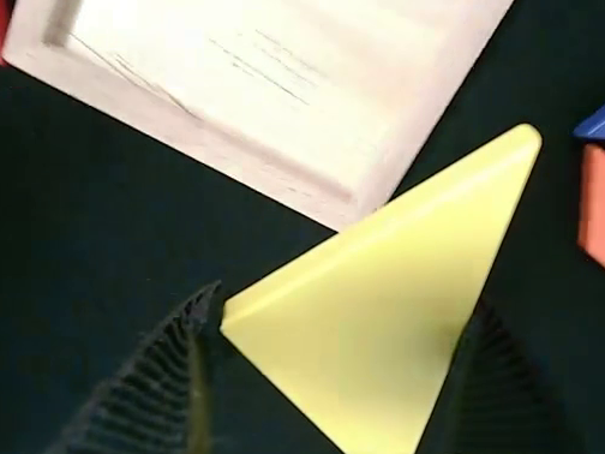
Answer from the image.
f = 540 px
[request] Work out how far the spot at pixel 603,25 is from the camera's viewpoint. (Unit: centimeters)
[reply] Close to 15.8 cm.
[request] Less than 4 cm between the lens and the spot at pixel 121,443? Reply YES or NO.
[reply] NO.
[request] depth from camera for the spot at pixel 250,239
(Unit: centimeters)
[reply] It's about 19.1 cm away.
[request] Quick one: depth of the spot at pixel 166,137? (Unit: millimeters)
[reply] Approximately 176 mm.
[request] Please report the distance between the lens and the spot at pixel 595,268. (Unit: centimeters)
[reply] Somewhere near 18.5 cm.
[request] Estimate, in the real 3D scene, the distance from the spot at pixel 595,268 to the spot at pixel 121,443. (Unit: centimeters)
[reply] approx 16.6 cm
